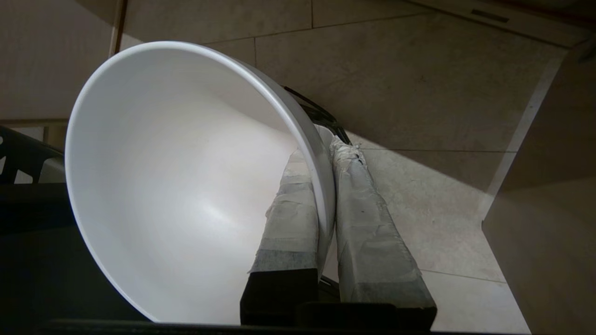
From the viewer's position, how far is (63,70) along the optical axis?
99.2 centimetres

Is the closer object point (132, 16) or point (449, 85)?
point (449, 85)

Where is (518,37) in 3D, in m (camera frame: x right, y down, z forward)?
(0.490, -0.292, 0.662)

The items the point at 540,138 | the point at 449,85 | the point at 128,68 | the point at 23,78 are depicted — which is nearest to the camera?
the point at 128,68

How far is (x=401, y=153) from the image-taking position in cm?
79.7

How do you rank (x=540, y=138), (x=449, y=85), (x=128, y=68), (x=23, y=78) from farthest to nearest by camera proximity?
1. (x=23, y=78)
2. (x=449, y=85)
3. (x=540, y=138)
4. (x=128, y=68)

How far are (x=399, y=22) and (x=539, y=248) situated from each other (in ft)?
1.927

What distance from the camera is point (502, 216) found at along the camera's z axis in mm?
606

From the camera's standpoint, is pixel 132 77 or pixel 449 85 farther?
pixel 449 85

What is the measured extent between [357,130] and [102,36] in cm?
95.6

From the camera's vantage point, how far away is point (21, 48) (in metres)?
0.872

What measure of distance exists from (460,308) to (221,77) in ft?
3.012

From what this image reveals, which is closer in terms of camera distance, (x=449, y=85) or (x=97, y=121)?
(x=97, y=121)

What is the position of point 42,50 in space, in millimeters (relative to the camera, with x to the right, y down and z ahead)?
(-797, -367, 919)

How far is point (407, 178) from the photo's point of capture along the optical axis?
0.802m

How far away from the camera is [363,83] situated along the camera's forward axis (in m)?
0.805

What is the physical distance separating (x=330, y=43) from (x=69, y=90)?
922mm

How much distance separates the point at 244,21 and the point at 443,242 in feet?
2.805

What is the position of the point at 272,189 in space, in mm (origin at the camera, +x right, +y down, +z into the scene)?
(-15, 11, 162)

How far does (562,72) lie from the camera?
22.82 inches

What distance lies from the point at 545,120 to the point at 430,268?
45.4cm

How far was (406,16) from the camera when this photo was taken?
741mm

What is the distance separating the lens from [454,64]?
2.356 ft
